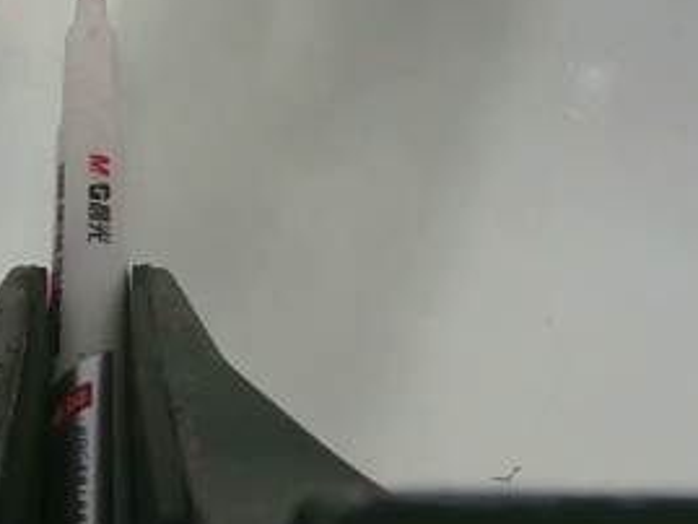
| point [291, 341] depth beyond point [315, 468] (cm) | 19 |
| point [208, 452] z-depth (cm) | 9 |
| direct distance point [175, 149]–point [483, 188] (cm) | 7 |
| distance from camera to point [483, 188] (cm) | 25 |
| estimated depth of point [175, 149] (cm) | 24 |
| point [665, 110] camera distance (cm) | 24 |
